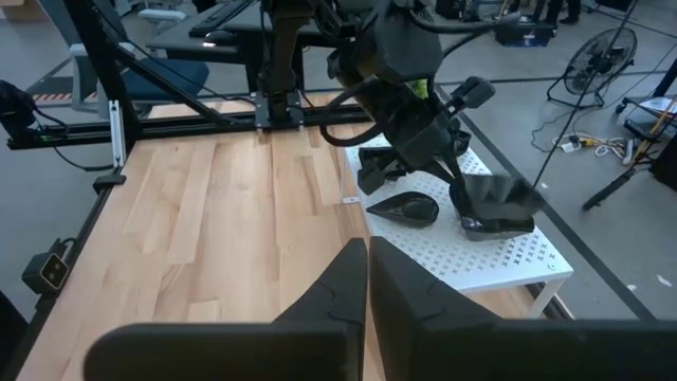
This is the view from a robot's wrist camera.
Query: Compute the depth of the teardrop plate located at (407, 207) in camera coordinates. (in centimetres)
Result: 44.8
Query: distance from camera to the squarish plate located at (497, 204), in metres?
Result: 0.424
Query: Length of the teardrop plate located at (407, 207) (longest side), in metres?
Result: 0.071
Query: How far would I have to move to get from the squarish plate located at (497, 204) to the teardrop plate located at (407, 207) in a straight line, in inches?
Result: 4.3
